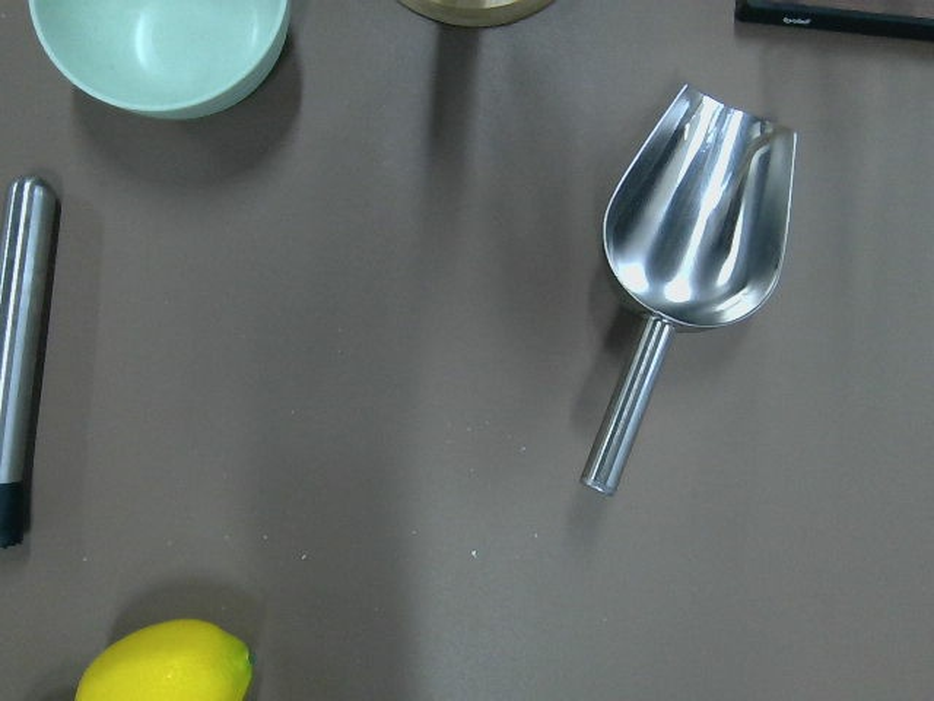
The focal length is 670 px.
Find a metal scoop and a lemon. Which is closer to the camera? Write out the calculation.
Metal scoop: at (695, 222), depth ≈ 37.8 cm
Lemon: at (172, 660), depth ≈ 33.4 cm
Depths: 33.4 < 37.8
Answer: lemon
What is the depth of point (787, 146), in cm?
37.7
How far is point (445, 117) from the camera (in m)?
0.401
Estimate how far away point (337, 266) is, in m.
0.397
